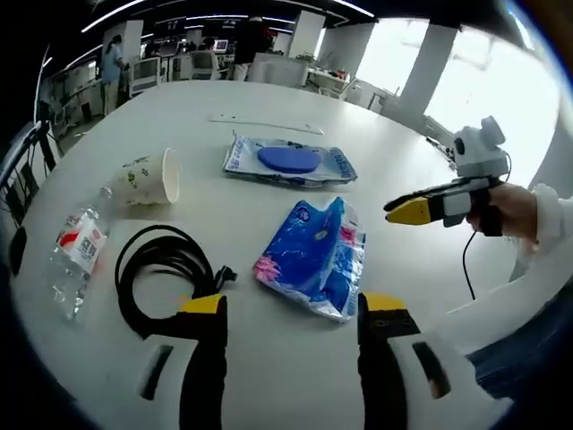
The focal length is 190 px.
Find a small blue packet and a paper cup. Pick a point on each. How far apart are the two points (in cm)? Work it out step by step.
Small blue packet: at (311, 262), depth ≈ 18.8 cm
Paper cup: at (146, 181), depth ≈ 16.0 cm
Offset across the image ≈ 19.9 cm
Depth offset = 18.8 - 16.0 = 2.8 cm
Distance = sqrt(offset across the image^2 + depth offset^2) = sqrt(19.9^2 + 2.8^2) = 20.1 cm
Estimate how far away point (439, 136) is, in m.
1.72
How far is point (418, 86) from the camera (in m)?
1.86
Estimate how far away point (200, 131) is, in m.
0.34
